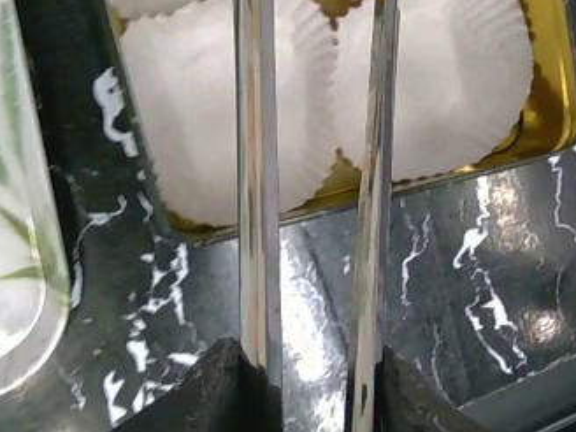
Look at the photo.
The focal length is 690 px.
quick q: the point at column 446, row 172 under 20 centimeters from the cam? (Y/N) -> N
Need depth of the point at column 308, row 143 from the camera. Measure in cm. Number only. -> 28.5
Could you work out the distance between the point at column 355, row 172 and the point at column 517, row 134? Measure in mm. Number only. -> 73
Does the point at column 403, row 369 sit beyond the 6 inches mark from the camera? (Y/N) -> N
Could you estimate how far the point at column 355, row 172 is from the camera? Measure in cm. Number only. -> 29.0
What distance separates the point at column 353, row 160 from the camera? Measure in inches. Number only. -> 11.3
